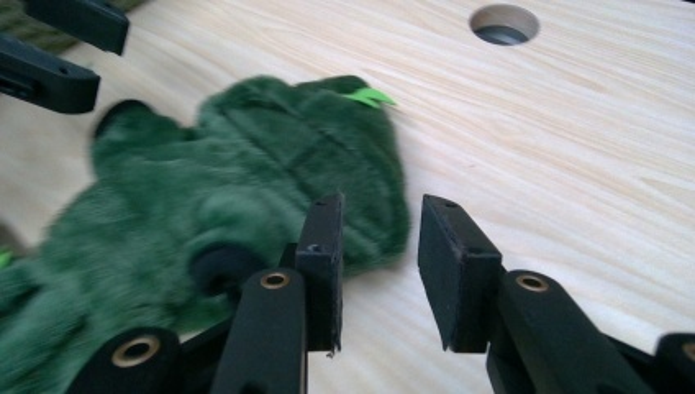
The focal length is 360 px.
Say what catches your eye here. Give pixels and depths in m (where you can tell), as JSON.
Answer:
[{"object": "light green tag", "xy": [367, 97], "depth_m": 0.211}, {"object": "garment", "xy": [246, 173]}]

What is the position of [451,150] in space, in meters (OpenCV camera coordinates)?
(0.062, -0.028, 0.210)

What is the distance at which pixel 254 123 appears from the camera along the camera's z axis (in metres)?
0.20

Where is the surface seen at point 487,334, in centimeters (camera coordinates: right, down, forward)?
(3.0, 2.9, 7.4)

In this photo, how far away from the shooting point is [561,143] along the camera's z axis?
204 mm

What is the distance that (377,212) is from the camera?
0.18 meters

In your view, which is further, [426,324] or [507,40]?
[507,40]

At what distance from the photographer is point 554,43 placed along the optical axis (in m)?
0.24

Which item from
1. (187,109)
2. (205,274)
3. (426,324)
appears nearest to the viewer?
(205,274)

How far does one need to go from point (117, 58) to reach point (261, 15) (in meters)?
0.12

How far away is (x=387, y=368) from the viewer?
0.16 meters

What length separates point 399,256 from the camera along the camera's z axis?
0.18 metres

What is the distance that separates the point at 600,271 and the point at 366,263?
0.11 metres

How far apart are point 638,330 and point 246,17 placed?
0.33m

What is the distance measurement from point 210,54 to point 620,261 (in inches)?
11.66

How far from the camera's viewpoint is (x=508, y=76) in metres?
0.23

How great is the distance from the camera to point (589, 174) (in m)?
0.19

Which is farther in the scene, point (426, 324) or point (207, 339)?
point (426, 324)
